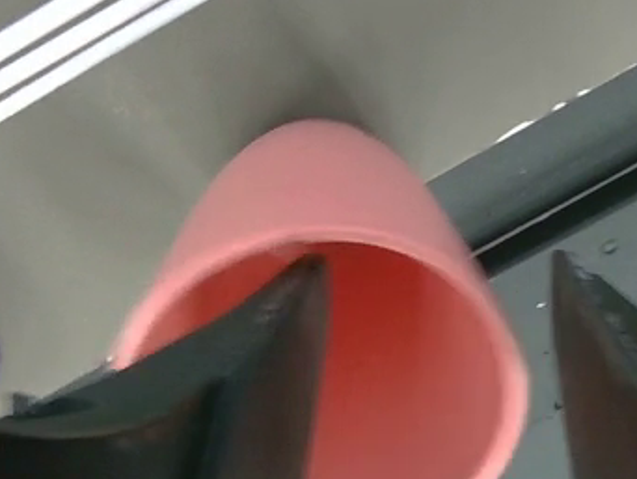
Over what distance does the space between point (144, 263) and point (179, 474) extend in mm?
183

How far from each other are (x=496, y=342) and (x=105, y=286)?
15.1cm

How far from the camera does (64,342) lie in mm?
269

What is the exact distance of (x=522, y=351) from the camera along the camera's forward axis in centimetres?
25.7

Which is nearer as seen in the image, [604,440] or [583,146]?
[604,440]

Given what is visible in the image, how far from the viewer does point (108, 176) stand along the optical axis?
23.8 centimetres

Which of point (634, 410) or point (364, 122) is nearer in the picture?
point (634, 410)

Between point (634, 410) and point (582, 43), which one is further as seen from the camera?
point (582, 43)

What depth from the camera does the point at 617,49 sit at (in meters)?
0.209

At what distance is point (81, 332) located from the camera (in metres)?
0.266

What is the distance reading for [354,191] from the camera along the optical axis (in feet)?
0.502

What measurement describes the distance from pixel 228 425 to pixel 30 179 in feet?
0.571

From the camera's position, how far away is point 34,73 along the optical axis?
222 millimetres

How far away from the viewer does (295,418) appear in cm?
12.5

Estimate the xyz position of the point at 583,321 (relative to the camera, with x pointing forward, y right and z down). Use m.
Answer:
(0.109, 0.041, 0.013)

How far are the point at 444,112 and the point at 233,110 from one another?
2.54 inches

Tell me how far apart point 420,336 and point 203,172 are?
0.090 metres

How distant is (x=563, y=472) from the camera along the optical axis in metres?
0.276

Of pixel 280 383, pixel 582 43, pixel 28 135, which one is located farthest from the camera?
pixel 28 135

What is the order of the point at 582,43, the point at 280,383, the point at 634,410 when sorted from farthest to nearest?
1. the point at 582,43
2. the point at 280,383
3. the point at 634,410

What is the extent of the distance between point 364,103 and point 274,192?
0.080m

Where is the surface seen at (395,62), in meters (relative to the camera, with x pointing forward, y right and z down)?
(0.216, 0.023, -0.053)

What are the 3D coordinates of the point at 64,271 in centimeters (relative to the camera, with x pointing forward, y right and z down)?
(25.5, -8.2, 1.0)
